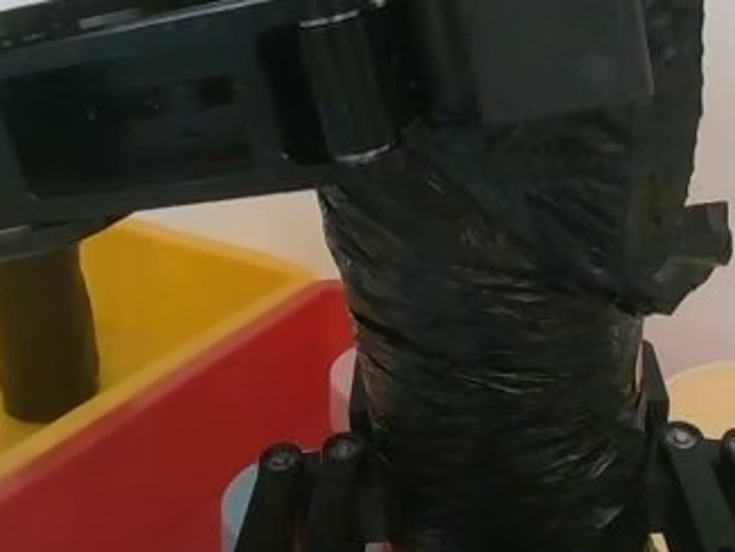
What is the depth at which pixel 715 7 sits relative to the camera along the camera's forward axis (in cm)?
35.3

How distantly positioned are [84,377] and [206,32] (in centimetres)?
40.2

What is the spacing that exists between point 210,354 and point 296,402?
69mm

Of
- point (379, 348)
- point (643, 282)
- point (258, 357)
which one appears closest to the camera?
point (643, 282)

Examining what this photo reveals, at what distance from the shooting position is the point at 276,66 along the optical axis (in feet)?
0.31

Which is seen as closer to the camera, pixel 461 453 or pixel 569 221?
pixel 569 221

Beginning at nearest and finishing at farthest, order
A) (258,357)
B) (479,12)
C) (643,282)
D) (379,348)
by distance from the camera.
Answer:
(479,12) < (643,282) < (379,348) < (258,357)

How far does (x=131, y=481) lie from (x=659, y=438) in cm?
26.6

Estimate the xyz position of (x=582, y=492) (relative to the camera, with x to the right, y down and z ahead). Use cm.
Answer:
(3.3, 3.3, 13.7)

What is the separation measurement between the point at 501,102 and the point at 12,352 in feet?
1.33

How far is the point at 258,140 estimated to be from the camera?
0.10m

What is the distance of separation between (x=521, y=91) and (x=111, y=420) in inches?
11.61

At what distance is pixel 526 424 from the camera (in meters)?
0.13

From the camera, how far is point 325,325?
453 mm

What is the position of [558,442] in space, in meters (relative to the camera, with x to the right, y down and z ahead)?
(0.028, 0.024, 0.131)

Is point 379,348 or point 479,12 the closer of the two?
point 479,12

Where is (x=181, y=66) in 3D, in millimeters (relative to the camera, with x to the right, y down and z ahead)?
(-20, -23, 96)

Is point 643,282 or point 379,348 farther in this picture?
point 379,348

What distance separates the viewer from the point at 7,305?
437 mm

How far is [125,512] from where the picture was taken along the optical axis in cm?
36.6

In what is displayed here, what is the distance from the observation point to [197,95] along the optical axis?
3.84 inches

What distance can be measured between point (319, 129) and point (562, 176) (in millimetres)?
30

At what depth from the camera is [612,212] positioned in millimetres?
107
